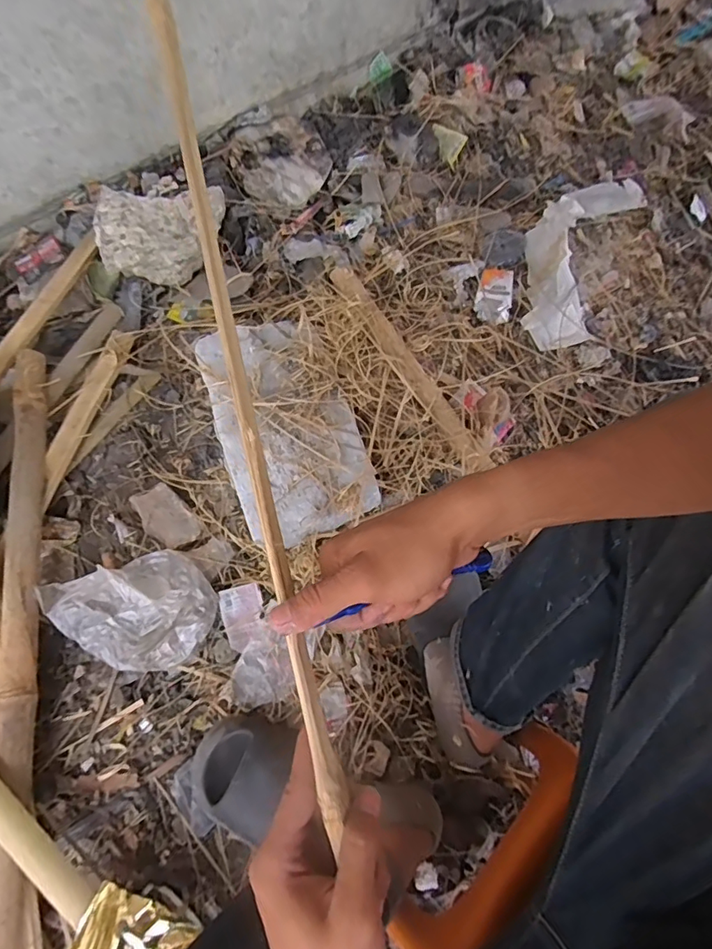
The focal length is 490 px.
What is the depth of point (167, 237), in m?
0.850
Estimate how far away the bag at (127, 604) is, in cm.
66.6
